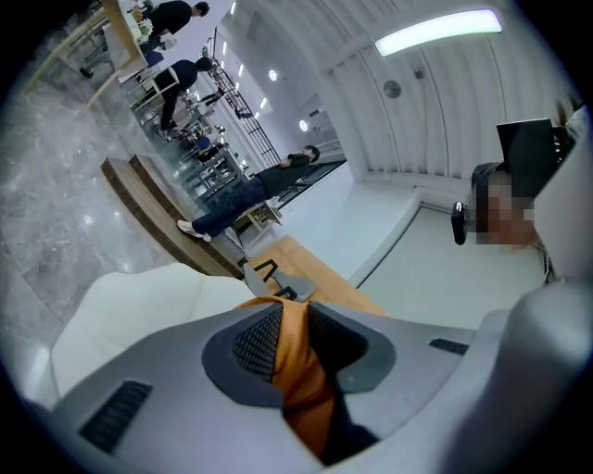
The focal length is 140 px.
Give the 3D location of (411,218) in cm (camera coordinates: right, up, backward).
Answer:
(148.0, 21.1, -146.8)

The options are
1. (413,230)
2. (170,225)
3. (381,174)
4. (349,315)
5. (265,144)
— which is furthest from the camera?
(265,144)

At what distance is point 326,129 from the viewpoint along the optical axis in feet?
15.571

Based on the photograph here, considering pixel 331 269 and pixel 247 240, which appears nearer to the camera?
pixel 331 269

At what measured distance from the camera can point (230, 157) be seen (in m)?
1.782

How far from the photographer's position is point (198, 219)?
1193 millimetres

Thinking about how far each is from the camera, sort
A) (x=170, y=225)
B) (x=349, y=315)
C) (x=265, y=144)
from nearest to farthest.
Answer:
(x=349, y=315) → (x=170, y=225) → (x=265, y=144)

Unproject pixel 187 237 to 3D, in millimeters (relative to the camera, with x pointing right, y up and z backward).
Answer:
(-1031, -19, -1158)

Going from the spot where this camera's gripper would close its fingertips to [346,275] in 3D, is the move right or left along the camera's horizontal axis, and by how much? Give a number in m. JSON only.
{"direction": "right", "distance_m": 0.465}

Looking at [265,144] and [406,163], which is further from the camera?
[265,144]

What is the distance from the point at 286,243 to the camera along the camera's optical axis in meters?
1.871

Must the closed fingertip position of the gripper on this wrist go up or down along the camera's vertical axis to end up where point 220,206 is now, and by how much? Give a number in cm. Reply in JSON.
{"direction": "up", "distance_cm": 32.6}

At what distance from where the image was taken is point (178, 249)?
940 millimetres

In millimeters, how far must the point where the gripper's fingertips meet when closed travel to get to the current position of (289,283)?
1188

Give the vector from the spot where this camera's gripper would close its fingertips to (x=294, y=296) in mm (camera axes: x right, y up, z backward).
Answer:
(-13, -359, -786)

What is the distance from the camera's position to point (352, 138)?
195.8cm

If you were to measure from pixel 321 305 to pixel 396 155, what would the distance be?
2509 millimetres

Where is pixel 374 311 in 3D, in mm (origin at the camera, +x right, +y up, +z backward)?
(560, -535, -835)

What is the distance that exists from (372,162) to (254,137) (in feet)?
17.139

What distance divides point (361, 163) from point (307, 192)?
1.373m

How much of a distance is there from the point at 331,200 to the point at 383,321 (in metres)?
2.482

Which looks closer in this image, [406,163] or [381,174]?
[406,163]

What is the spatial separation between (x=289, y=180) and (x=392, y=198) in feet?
4.600

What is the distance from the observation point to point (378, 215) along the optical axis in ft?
5.116

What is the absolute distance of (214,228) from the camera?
127.1cm

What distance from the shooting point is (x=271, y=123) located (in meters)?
5.077

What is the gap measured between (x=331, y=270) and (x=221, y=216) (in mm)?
1160
